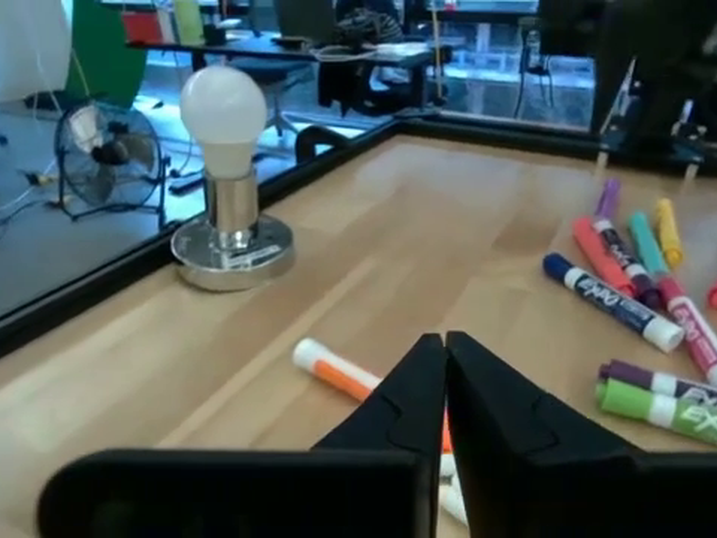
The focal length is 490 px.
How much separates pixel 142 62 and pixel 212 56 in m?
1.498

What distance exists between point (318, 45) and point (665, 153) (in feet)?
6.595

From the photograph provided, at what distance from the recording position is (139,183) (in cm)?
275.9

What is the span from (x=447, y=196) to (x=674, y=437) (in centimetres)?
37.6

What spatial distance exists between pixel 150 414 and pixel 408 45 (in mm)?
2310

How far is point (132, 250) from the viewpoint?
440 mm

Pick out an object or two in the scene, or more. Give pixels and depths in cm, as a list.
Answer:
- green marker (708, 414): 24.5 cm

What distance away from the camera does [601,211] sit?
0.520 m

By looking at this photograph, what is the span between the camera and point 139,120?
2.719 m

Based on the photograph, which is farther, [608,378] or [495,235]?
[495,235]

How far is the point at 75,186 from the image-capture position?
274.3cm

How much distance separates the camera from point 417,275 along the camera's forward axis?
421 mm

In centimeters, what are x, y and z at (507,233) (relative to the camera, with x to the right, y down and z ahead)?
(15.3, -3.6, 48.5)

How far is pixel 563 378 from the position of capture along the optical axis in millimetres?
304

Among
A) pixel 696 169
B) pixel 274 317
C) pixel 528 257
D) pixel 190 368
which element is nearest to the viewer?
pixel 190 368

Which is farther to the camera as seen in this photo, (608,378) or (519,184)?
(519,184)

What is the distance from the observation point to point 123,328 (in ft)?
1.223

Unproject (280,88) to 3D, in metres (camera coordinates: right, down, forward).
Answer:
(-0.519, -1.210, 3.310)
